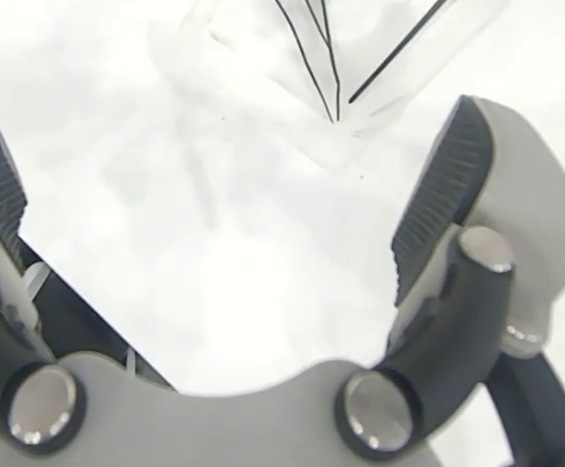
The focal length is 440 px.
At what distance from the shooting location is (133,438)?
63 millimetres

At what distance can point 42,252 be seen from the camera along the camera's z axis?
0.313 meters

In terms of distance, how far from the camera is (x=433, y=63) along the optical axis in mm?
193

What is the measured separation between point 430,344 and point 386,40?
152 millimetres

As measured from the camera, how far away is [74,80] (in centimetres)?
22.4

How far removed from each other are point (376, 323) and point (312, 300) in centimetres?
3.7

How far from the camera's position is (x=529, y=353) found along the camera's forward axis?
88 mm

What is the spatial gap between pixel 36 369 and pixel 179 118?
0.184 metres

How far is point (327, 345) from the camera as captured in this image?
0.308m

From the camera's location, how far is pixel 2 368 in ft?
0.223

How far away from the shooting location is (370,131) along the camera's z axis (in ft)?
0.714

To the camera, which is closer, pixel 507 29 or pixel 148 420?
pixel 148 420

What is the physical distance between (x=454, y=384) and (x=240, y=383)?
282 millimetres

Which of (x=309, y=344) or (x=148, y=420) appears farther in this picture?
(x=309, y=344)

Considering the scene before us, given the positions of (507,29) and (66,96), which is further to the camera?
(66,96)

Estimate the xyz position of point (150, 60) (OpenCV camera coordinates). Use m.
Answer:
(-0.069, -0.089, 0.210)

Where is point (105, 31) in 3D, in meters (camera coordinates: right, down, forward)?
(-0.093, -0.105, 0.203)
